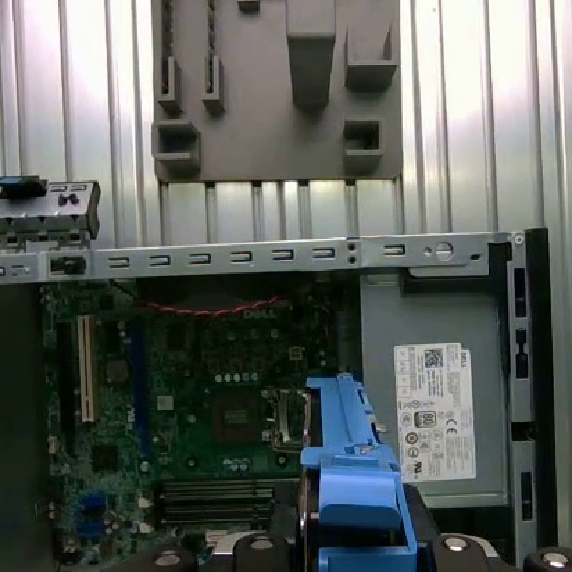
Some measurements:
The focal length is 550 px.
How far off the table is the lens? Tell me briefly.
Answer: The lens's height over the table is 46.9 cm.
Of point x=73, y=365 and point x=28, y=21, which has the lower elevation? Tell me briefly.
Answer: The one that's lower is point x=28, y=21.
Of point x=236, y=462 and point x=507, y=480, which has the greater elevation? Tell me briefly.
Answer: Of point x=236, y=462 and point x=507, y=480, point x=507, y=480 is higher.
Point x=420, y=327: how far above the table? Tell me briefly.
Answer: Measured up from the table, point x=420, y=327 is at 16.0 cm.
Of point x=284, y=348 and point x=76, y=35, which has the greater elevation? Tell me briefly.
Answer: Of point x=284, y=348 and point x=76, y=35, point x=284, y=348 is higher.
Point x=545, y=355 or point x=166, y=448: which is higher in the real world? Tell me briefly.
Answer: Of point x=545, y=355 and point x=166, y=448, point x=545, y=355 is higher.
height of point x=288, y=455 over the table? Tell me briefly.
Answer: Relative to the table, the height of point x=288, y=455 is 2.0 cm.
